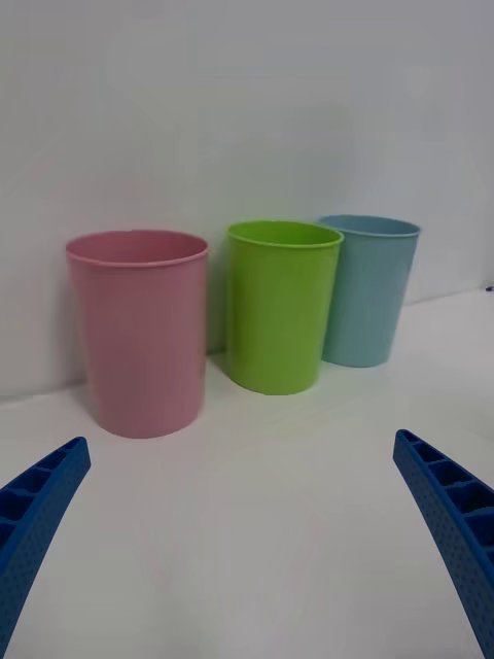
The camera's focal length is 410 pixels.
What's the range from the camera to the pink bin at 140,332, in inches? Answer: 17.2 inches
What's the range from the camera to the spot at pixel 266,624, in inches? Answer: 12.1 inches
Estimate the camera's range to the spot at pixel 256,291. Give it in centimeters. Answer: 53.3 centimeters
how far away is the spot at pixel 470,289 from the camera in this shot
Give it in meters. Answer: 1.015 meters
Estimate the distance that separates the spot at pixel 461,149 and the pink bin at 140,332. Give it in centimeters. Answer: 73.9 centimeters
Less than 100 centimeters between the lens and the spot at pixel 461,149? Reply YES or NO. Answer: YES
